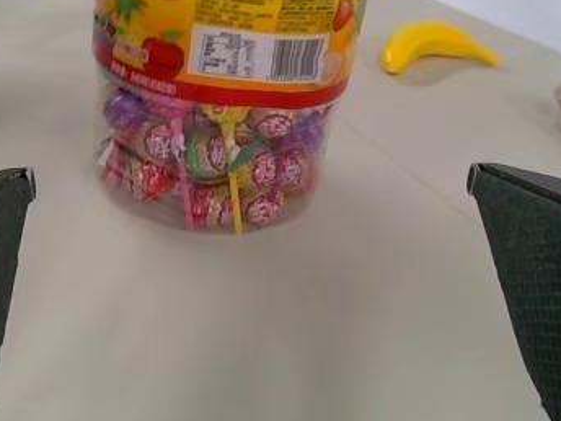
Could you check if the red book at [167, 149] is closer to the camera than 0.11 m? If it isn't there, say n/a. n/a
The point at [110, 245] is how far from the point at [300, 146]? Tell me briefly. Close to 0.110 m.
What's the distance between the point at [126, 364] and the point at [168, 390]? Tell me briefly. I'd say 0.022 m.
